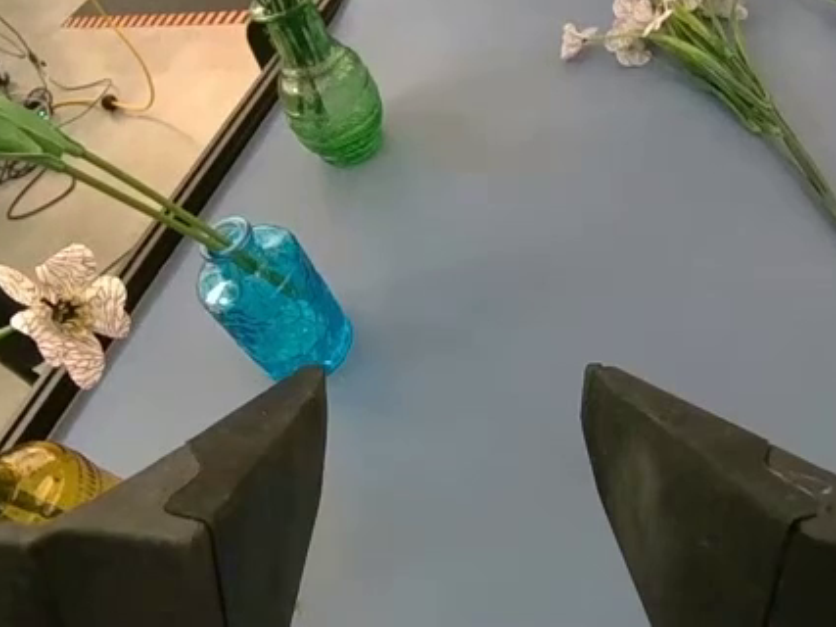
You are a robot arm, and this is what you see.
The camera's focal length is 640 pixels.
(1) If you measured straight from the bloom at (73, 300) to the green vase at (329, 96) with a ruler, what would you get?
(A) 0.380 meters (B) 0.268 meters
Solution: (B)
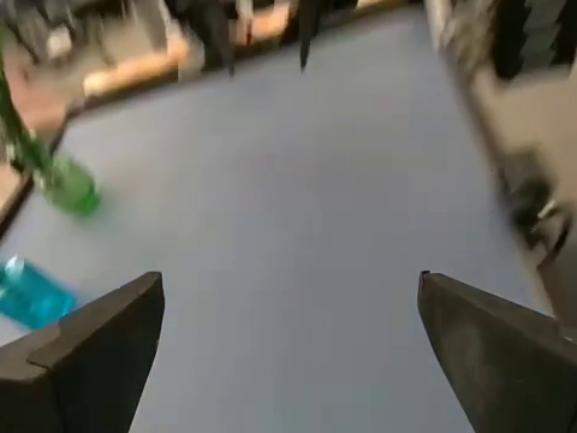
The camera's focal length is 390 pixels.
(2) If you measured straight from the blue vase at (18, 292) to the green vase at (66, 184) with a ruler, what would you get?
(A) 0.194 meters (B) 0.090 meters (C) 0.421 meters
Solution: (A)
